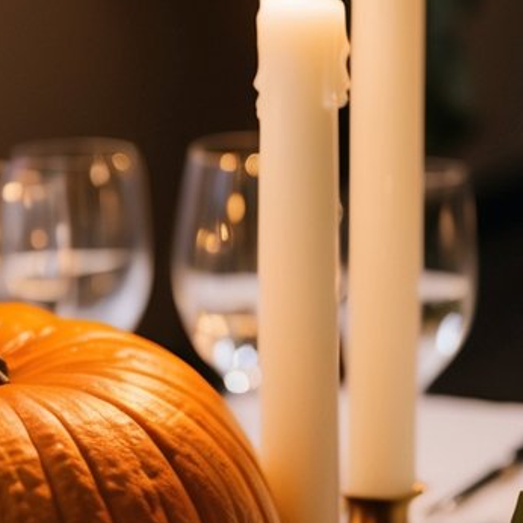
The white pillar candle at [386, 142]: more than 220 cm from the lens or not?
no
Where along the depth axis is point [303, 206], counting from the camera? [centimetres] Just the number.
102
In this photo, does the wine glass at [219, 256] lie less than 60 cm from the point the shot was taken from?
no
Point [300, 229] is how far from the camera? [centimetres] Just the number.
102
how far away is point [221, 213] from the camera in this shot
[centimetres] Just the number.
137
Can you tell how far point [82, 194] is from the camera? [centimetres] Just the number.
146
